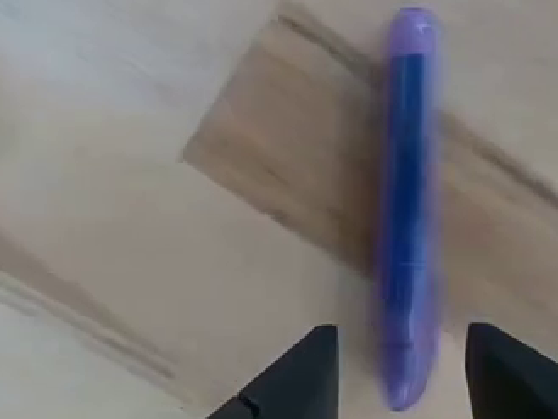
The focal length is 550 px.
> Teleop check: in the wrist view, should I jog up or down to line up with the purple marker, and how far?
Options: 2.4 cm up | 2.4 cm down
2.4 cm up
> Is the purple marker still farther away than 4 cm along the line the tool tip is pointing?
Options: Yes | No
No
